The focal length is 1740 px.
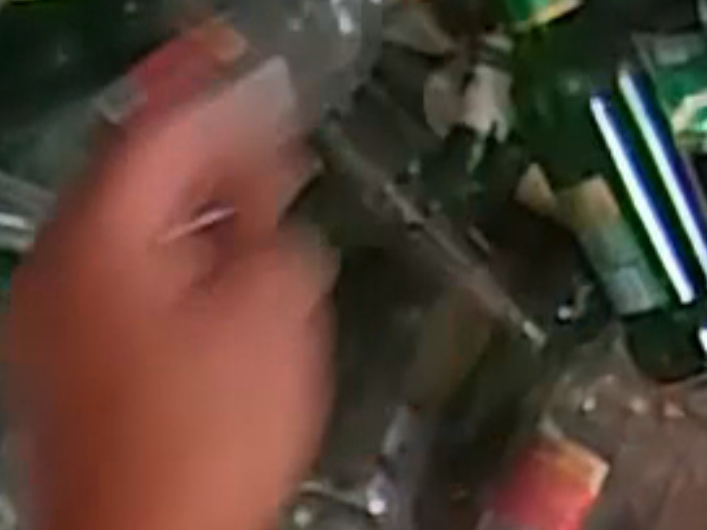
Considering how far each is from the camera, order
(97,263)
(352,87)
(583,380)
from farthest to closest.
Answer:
(583,380), (352,87), (97,263)

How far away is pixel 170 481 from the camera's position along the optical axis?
0.42 m

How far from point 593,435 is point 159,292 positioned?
1.611 feet

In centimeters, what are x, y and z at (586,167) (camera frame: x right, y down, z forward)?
(11.2, -4.7, 83.9)

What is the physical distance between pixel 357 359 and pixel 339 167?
0.12 metres

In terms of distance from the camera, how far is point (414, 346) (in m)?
0.94

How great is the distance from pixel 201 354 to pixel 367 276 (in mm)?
482

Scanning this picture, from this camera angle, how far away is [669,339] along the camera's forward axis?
842 mm

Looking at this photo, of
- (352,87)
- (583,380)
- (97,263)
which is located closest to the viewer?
(97,263)

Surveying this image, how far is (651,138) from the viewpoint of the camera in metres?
0.83

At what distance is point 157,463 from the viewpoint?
0.42 meters

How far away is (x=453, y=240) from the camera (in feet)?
2.88

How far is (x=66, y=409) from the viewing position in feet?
1.43

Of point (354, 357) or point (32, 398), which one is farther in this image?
point (354, 357)

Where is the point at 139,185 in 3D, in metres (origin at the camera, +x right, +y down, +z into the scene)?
(-0.054, -0.020, 0.450)

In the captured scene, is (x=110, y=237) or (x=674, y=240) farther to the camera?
(x=674, y=240)

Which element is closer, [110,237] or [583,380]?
[110,237]

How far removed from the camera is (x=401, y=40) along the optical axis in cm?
94.5

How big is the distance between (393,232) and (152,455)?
0.44 meters

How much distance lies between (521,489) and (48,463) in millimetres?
457

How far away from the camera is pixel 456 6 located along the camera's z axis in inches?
35.65

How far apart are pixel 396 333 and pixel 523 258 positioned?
8.0 cm

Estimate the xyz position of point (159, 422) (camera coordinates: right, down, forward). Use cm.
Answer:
(-4.6, 3.8, 42.5)
